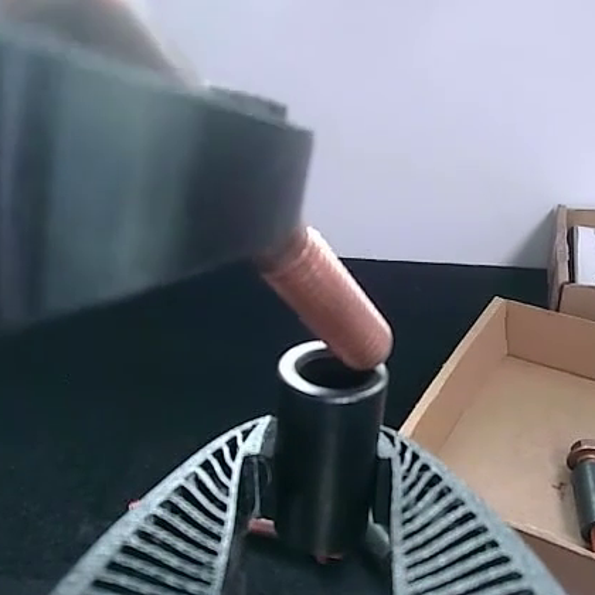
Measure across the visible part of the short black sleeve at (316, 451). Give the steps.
Physical size ≈ 2.0 cm
Edges: (274, 446), (377, 459)
Size in pixels = √((377 − 274)² + (459 − 446)²) = 104 px
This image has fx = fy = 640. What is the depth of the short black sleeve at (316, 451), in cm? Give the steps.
Distance = focal length × physical size / size in pixels = 640 × 2.0 / 104 = 12.3 cm
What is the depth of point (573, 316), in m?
0.366
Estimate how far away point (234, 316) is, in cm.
46.3
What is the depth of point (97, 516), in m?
0.321
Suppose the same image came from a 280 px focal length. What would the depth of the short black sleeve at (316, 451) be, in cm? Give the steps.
Distance = focal length × physical size / size in pixels = 280 × 2.0 / 104 = 5.4 cm
